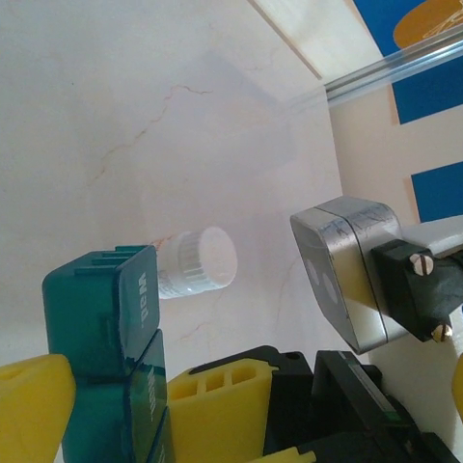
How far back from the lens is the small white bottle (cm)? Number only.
23.7

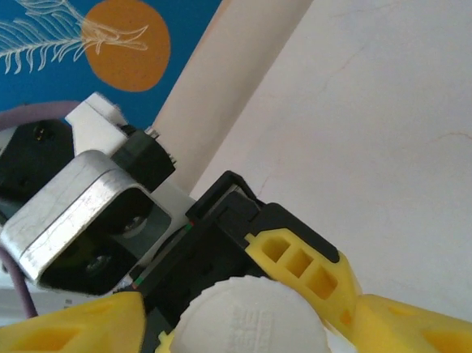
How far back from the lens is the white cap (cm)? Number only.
7.8

